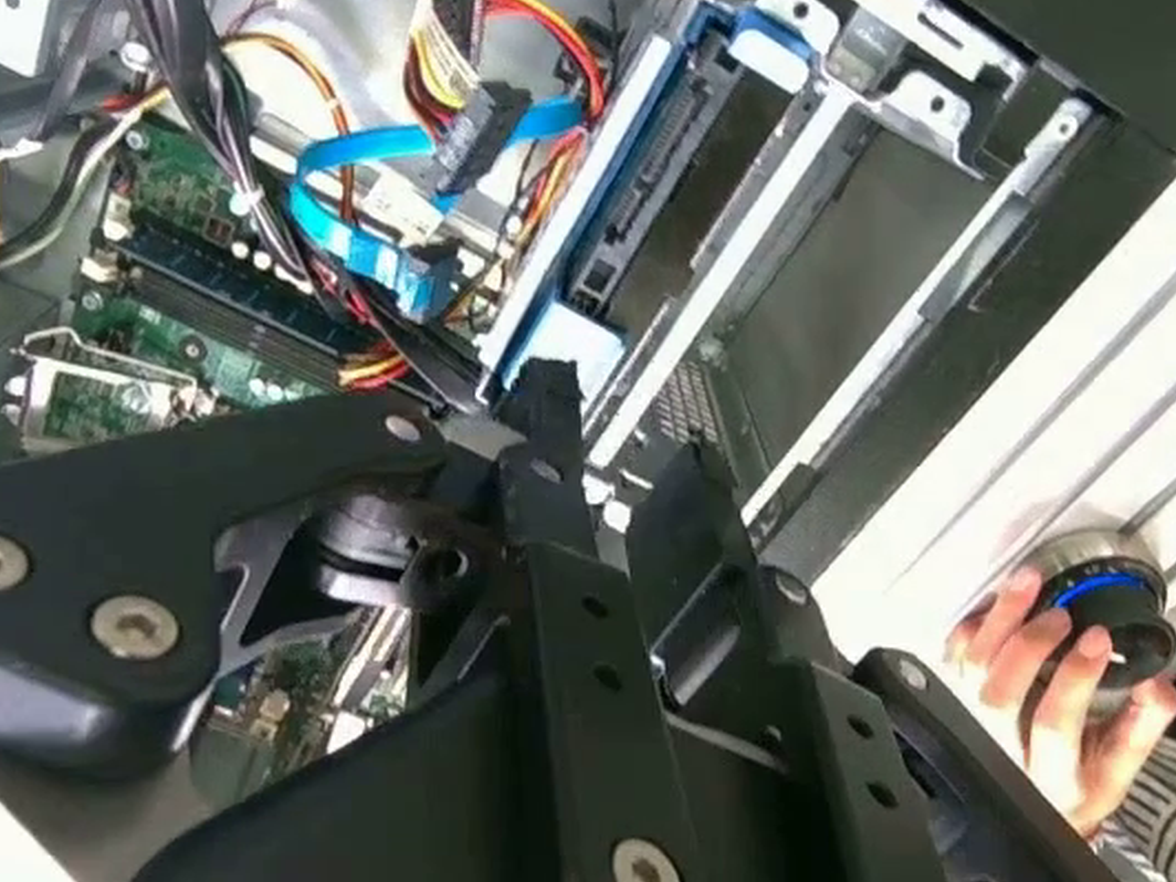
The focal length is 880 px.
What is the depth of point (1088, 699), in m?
0.40
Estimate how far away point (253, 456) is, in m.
0.09
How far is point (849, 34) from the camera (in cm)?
18.6
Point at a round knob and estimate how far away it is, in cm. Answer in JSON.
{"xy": [1099, 602], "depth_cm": 40.8}
